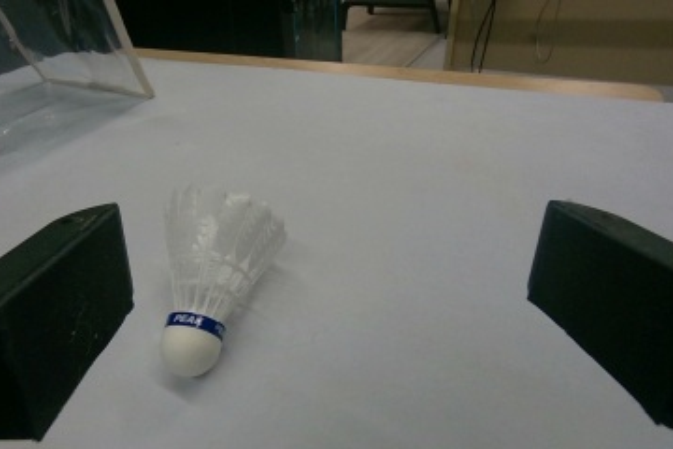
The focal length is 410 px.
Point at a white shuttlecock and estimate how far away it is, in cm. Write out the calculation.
Position in the image: (225, 231)
Endpoints: (221, 345), (227, 193)
Apparent span = sqrt((227 - 221)^2 + (345 - 193)^2) = 152 px
True span ≈ 6.8 cm
Distance = focal length * true span / apparent span = 410 * 6.8 / 152 = 18.3 cm
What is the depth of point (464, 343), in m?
0.181
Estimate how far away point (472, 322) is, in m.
0.189
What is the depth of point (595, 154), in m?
0.288
